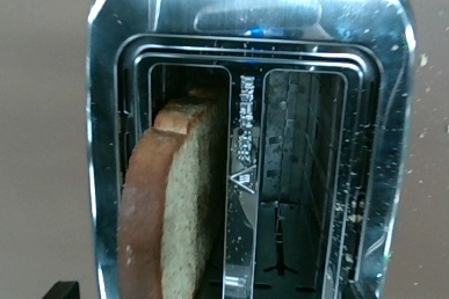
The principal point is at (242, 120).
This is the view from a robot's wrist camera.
Prompt: In inches, what is the displacement from the camera's optical center to the toaster? Use the axes x forward, y right, z down.
Response: 7.5, 1.0, -1.6

Prompt: Find x, y, z, in inches, such that the bread slice is at the fingertip point plus (x, y, z) along the camera axes x forward, y right, z down.
Response: 0.9, -0.8, -1.0

